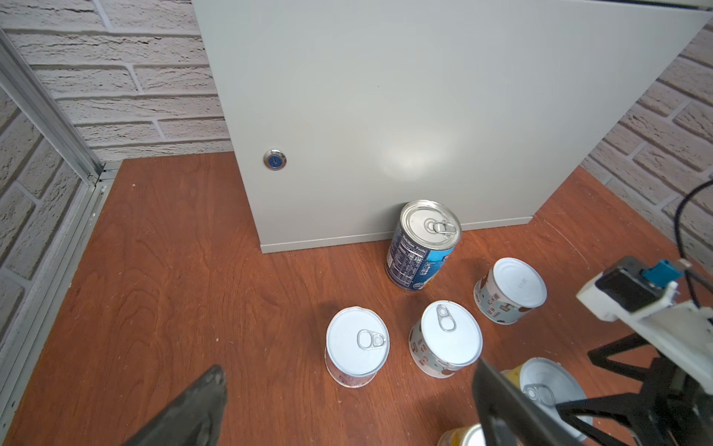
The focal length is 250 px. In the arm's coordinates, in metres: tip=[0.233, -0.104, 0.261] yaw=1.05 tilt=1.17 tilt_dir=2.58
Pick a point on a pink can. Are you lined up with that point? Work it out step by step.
Pink can: pixel (357, 346)
Going straight down, the gripper lands at: (326, 432)
Offset right in the picture ≈ 0.030 m
Offset up in the picture ≈ 0.072 m
Picture right, in the arm's axes = (cos(yaw), sin(yaw)) = (cos(1.05), sin(1.05)) = (0.498, 0.867)
Picture up, in the arm's axes = (-sin(yaw), cos(yaw)) = (-0.867, 0.498)
Move = offset right * picture right + offset up * picture up = 0.030 * (0.498, 0.867) + 0.072 * (-0.867, 0.498) = (-0.047, 0.062) m
Goal = tip + move = (0.233, -0.104) + (-0.047, 0.062) = (0.186, -0.042) m
Distance to move = sqrt((-0.047)^2 + 0.062^2) = 0.078 m
Lined up (within 0.02 m)? 0.078 >= 0.02, so no
